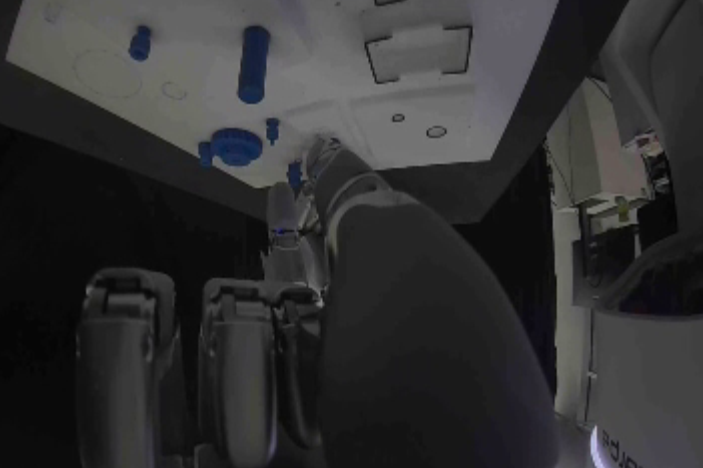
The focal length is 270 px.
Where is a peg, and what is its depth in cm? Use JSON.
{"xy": [253, 63], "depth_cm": 13.9}
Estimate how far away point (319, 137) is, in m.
0.299
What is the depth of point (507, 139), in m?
0.286
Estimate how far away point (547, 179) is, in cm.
140.3
